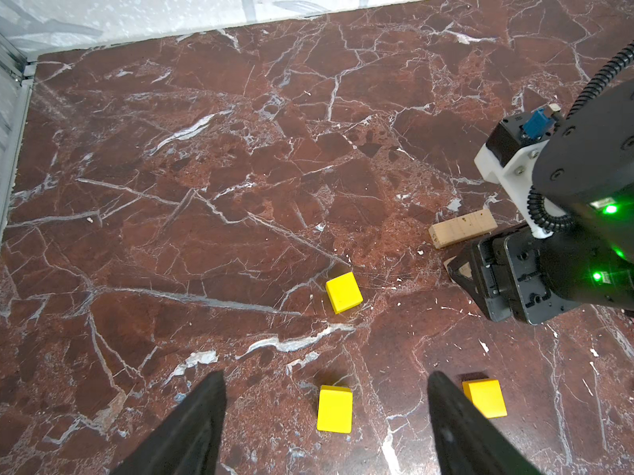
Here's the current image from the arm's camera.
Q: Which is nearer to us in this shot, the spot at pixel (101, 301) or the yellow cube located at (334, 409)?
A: yellow cube located at (334, 409)
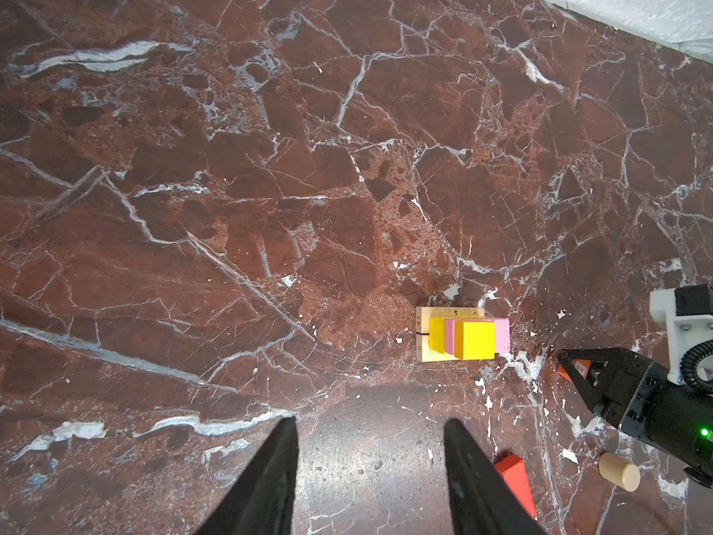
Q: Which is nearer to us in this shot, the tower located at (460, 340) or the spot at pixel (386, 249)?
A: tower located at (460, 340)
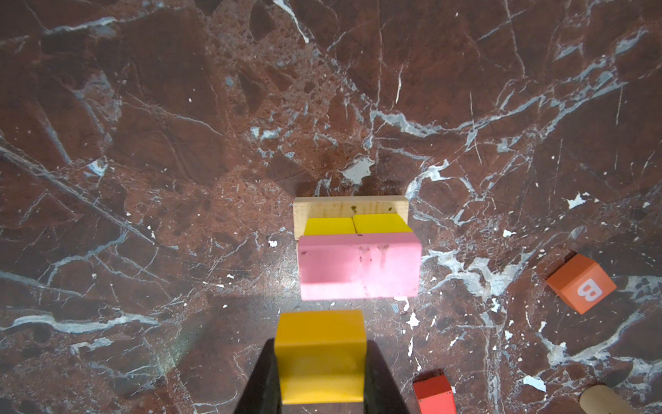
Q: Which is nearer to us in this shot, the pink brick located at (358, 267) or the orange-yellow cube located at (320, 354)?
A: orange-yellow cube
